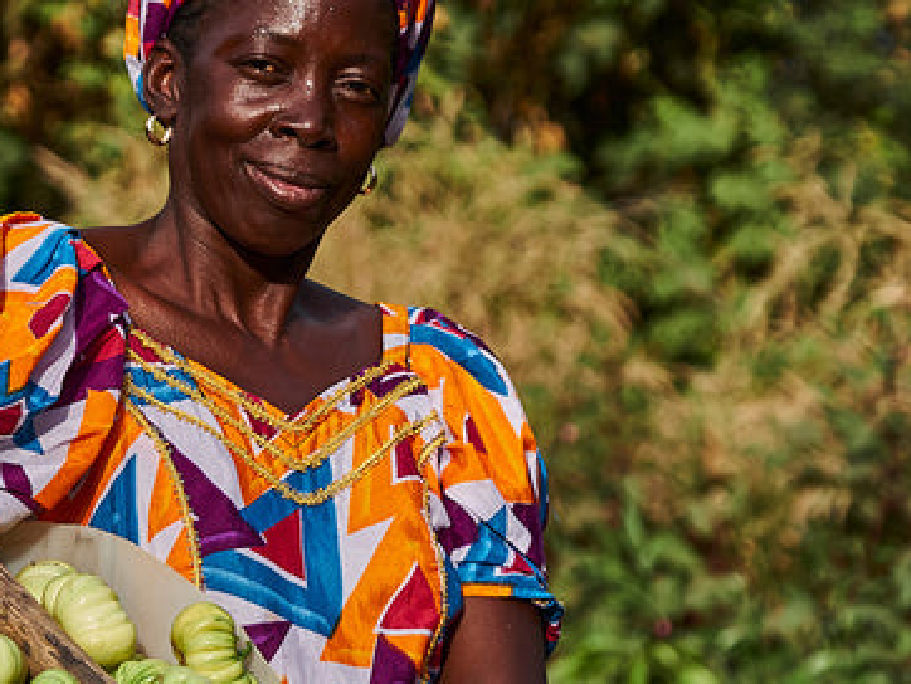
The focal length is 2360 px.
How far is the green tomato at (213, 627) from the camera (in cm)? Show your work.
Endpoints: (171, 644), (245, 644)
Real size ≈ 5.8 cm
Apparent size = 245 − 171 = 74 px
Depth = focal length × real size ÷ apparent size = 2360 × 5.8 ÷ 74 = 185.0 cm
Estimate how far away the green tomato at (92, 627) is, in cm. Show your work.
Endpoints: (59, 579), (132, 658)
Real size ≈ 8.4 cm
Apparent size = √((132 − 59)² + (658 − 579)²) = 108 px
Depth = focal length × real size ÷ apparent size = 2360 × 8.4 ÷ 108 = 183.6 cm
